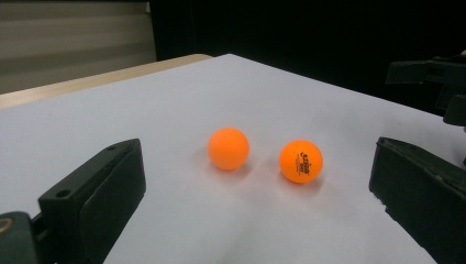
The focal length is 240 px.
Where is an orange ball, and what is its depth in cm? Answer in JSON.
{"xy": [229, 144], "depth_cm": 21.5}
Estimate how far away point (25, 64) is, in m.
1.151
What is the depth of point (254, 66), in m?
0.518
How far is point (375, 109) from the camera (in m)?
0.394
